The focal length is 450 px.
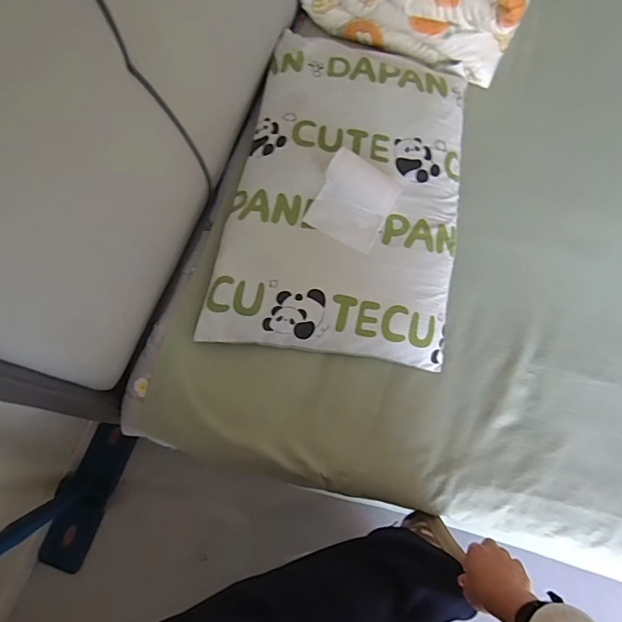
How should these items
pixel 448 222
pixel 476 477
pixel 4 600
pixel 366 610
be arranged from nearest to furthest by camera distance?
pixel 366 610 < pixel 476 477 < pixel 448 222 < pixel 4 600

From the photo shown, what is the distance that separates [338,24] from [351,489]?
955 millimetres

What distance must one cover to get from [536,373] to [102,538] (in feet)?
3.510

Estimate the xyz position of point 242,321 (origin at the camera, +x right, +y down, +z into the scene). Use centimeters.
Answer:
(-11.3, 1.7, 73.2)

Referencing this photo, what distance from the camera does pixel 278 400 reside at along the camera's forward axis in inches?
29.24

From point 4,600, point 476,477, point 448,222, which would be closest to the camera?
point 476,477

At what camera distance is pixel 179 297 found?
0.773m

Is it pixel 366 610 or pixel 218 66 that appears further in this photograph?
pixel 218 66

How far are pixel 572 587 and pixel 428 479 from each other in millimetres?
752

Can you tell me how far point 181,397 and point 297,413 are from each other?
191 millimetres

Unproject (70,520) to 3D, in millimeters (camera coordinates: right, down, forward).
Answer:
(-584, 509, 1081)

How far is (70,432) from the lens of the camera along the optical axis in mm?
1120

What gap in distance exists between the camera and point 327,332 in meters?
0.746

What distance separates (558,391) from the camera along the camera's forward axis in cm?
75.9

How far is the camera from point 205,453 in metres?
0.731

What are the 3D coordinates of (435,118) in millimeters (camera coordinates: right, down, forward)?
(242, -375, 866)

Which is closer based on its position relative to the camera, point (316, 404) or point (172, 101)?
point (316, 404)

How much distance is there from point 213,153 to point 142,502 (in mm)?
863

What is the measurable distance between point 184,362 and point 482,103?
839 mm

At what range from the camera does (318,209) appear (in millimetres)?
787

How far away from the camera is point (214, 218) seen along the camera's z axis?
0.836 meters

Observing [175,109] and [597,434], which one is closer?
[597,434]

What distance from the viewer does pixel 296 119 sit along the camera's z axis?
837mm
